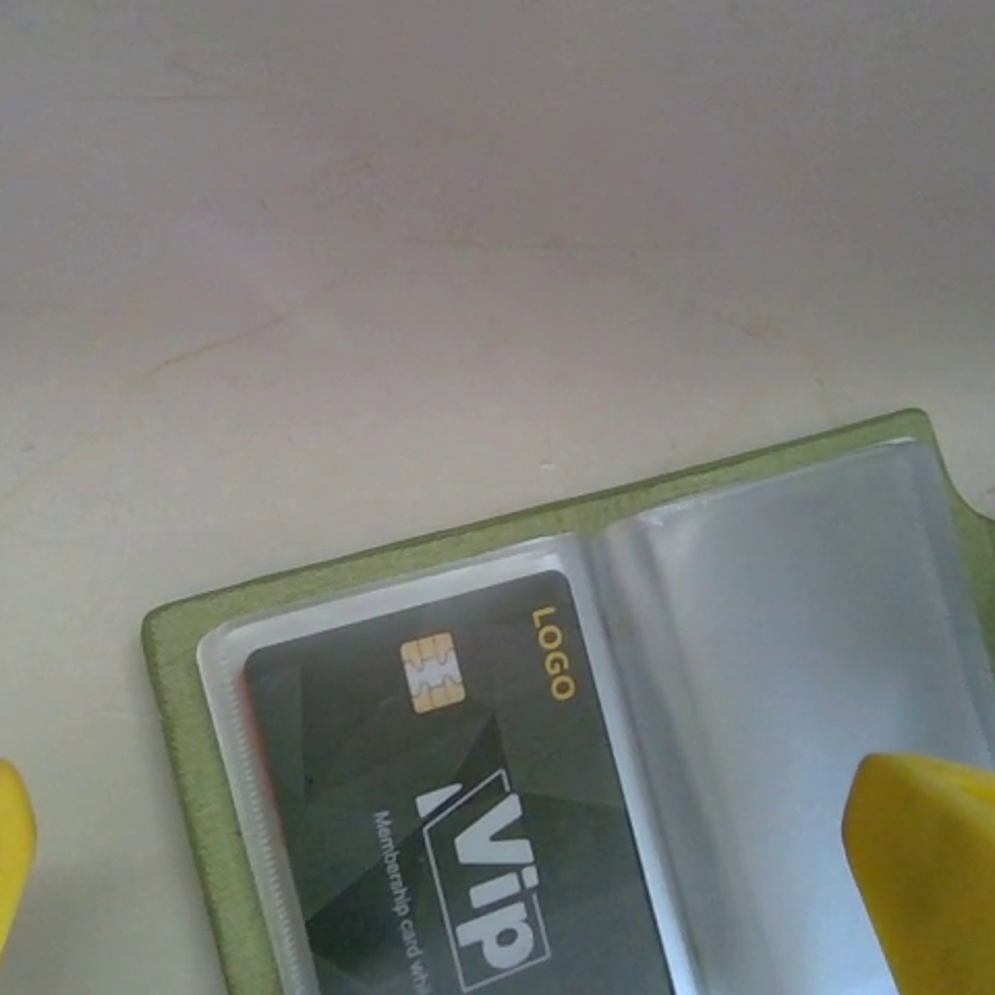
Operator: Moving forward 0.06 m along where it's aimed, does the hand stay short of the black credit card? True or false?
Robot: False
